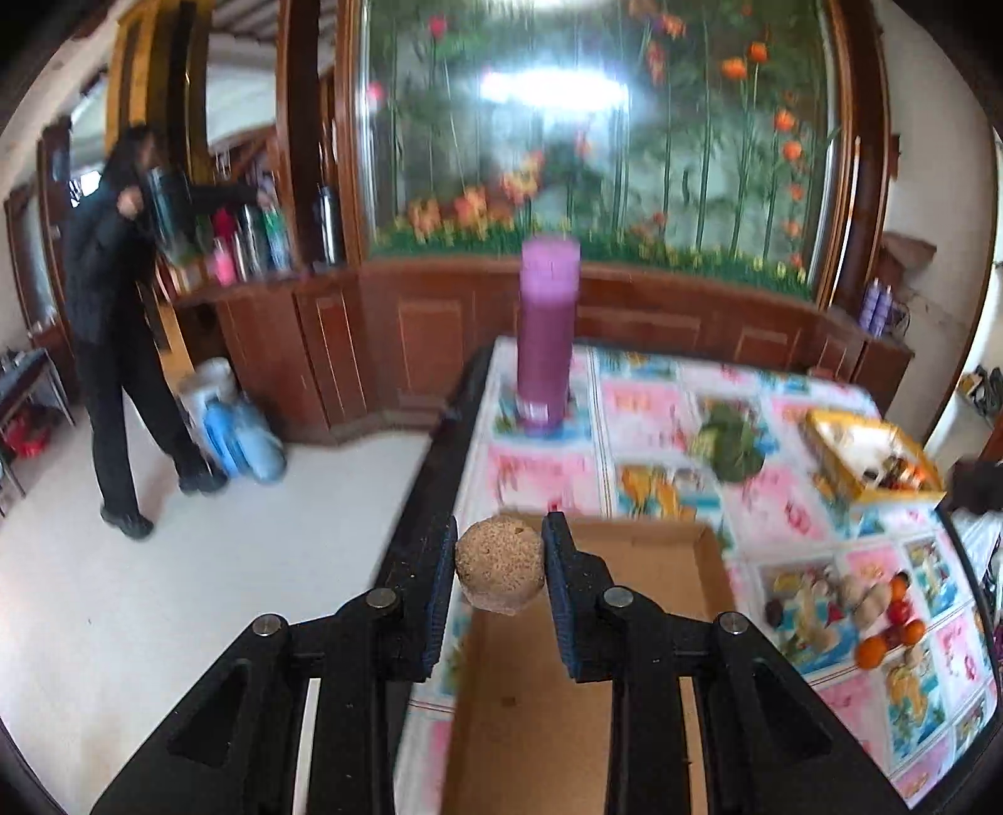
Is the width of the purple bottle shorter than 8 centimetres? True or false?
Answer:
true
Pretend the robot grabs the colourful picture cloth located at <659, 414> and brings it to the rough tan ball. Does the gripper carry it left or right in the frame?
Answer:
left
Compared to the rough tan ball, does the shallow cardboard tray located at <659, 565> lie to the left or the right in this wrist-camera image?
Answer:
right
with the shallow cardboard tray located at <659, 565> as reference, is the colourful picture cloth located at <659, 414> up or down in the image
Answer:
up
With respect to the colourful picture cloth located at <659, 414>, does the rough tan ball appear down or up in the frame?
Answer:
down
